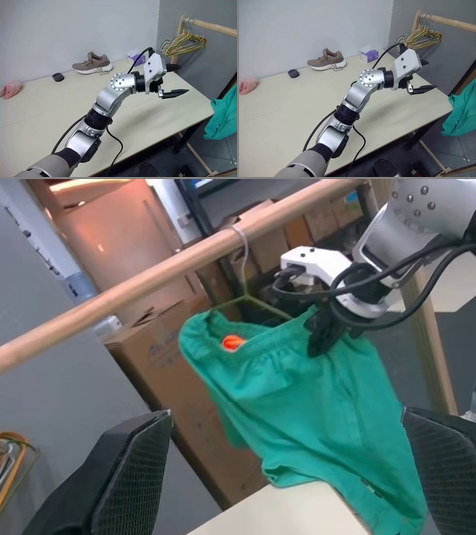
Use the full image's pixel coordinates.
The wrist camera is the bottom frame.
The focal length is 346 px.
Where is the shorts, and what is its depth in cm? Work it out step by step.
Position in the image: (318, 415)
Edges: (259, 457), (391, 386)
Apparent span = √((391 − 259)² + (457 − 386)²) = 150 px
Real span ≈ 20.8 cm
Depth = focal length × real span / apparent span = 346 × 20.8 / 150 = 48.0 cm
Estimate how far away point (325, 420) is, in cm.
44.6
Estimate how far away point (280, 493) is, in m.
0.46
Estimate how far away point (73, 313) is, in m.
0.39
